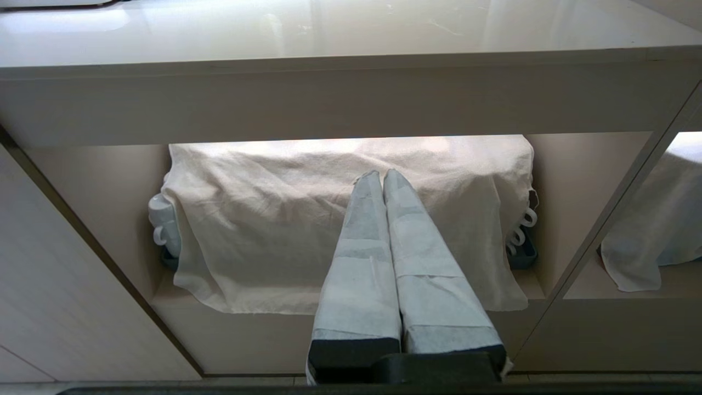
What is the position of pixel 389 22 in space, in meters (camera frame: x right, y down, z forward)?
(0.046, -0.222, 0.438)

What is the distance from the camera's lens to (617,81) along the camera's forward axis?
384 millimetres

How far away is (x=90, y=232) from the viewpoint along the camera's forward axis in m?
0.57

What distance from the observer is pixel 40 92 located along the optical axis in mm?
396

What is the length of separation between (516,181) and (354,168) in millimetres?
308

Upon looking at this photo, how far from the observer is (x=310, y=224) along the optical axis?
2.289 ft

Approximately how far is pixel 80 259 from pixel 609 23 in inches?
32.98

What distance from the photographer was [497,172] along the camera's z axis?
65.5 centimetres

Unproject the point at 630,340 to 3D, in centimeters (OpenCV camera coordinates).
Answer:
(65.6, 32.5, 83.3)

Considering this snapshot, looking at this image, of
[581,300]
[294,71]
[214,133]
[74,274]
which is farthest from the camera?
[581,300]

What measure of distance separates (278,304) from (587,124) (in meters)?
0.60

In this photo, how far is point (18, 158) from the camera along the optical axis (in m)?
0.46

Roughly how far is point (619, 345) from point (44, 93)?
3.905 feet

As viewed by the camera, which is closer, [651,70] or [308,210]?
[651,70]

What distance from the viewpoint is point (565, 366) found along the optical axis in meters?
0.94

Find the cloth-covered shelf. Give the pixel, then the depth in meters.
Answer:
(293, 234), 0.709 meters

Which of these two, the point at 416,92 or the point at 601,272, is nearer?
the point at 416,92

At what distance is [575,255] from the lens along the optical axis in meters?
0.62
